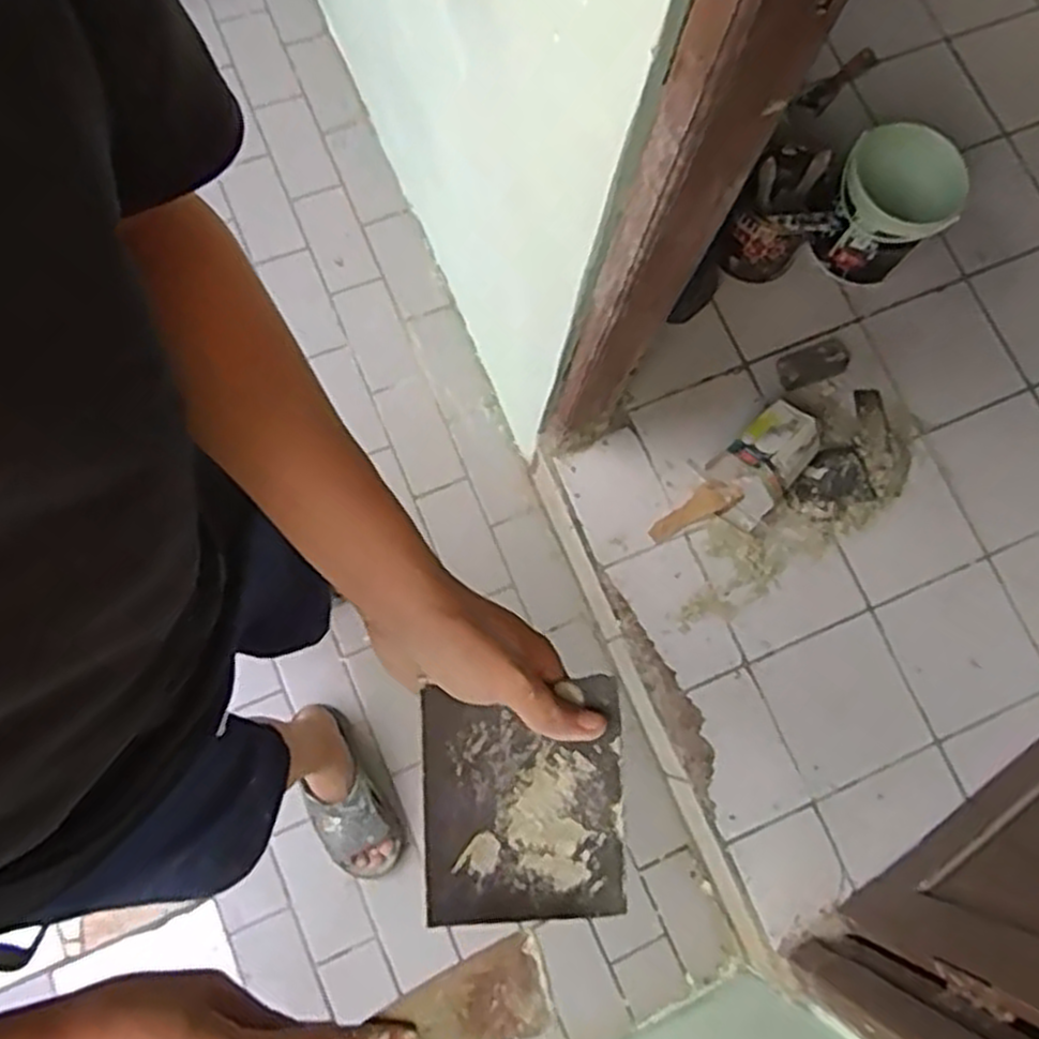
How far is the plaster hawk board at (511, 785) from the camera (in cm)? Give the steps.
Opposite edges: (567, 679), (567, 919)
Physical size ≈ 13.6 cm
Apparent size = 919 - 679 = 240 px
Focal length ≈ 850 px
Depth = focal length · physical size / apparent size = 850 · 13.6 / 240 = 48.2 cm
